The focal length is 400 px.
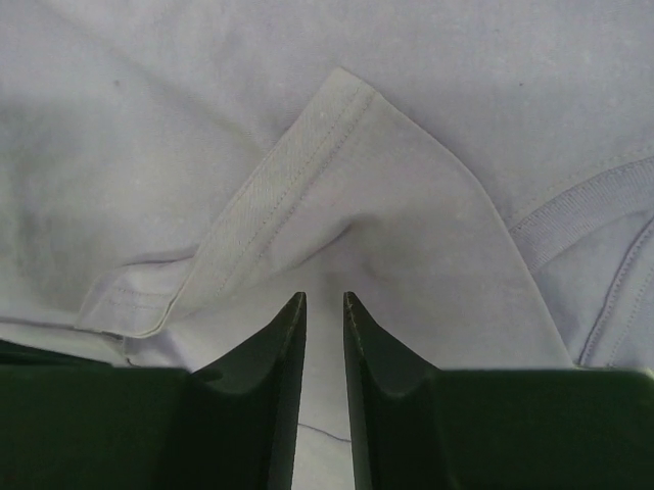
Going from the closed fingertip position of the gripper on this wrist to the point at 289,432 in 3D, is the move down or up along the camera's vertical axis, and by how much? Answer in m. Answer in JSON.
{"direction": "down", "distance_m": 0.028}

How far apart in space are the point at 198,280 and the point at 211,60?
10.1cm

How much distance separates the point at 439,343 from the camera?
177 mm

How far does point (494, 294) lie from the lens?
164mm

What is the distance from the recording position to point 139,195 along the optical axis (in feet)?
0.660

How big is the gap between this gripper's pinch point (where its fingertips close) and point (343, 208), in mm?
43

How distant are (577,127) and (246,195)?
134mm

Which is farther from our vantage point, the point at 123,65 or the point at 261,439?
the point at 123,65

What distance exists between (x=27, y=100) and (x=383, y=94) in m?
0.185

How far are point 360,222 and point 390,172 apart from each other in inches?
0.96

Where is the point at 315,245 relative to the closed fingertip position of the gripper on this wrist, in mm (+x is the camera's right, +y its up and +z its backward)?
(-4, 21, -30)

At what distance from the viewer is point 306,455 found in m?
0.216

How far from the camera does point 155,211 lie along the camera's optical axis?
0.659 feet

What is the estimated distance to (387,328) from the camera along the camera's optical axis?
18.1 cm

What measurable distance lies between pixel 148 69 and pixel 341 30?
9.1 centimetres

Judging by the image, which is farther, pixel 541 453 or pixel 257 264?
pixel 257 264

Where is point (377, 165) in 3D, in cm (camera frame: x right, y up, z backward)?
(2.0, 3.4, -16.4)

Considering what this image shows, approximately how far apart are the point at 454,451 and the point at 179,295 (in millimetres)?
189

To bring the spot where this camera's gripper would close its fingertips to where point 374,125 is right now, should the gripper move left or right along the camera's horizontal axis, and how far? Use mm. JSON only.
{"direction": "right", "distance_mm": 20}

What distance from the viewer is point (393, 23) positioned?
0.491 ft

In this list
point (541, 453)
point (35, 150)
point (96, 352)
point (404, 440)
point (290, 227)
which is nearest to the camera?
point (541, 453)

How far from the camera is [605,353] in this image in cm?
15.8

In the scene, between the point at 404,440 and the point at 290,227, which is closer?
the point at 404,440

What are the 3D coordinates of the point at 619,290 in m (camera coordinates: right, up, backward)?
(0.111, -0.016, -0.151)

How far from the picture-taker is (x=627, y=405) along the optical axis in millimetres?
32

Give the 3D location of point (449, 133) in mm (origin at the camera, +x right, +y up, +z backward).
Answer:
(47, 45, -154)

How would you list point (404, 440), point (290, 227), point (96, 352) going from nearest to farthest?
point (404, 440), point (290, 227), point (96, 352)
